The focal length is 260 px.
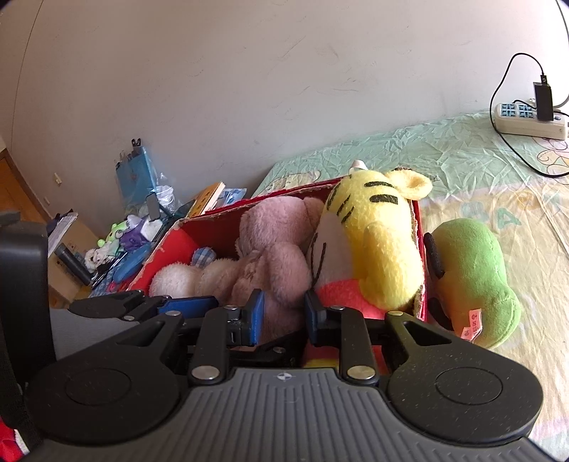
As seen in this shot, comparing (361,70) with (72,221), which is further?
(72,221)

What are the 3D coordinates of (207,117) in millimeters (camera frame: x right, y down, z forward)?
(-223, -324, 689)

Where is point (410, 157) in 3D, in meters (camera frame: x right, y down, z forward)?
(0.232, -0.136, 0.445)

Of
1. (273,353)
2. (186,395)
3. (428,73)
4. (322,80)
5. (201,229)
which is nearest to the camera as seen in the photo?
(186,395)

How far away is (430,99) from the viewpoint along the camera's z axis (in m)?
0.481

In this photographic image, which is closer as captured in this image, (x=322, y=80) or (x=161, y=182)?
(x=322, y=80)

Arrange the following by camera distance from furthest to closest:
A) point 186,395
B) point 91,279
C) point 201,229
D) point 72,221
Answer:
point 72,221, point 91,279, point 201,229, point 186,395

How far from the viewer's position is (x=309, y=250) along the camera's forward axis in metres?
0.184

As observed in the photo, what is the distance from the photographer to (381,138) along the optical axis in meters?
0.555

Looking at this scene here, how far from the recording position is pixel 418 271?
0.117 m

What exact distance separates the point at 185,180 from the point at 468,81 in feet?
2.974

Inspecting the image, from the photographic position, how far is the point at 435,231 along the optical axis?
221 mm

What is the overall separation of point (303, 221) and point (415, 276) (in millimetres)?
98

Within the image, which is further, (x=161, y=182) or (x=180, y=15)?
(x=161, y=182)

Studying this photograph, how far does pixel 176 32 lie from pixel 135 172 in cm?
52.7

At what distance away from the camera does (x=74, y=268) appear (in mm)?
813

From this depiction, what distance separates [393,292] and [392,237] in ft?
0.087

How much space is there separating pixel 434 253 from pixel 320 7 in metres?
0.545

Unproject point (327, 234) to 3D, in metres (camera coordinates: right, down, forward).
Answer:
(0.027, 0.002, 0.168)

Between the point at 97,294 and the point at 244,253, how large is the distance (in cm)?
79.0

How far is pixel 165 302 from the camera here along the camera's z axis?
0.183 m

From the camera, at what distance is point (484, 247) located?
0.173m

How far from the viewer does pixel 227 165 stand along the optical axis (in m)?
0.790
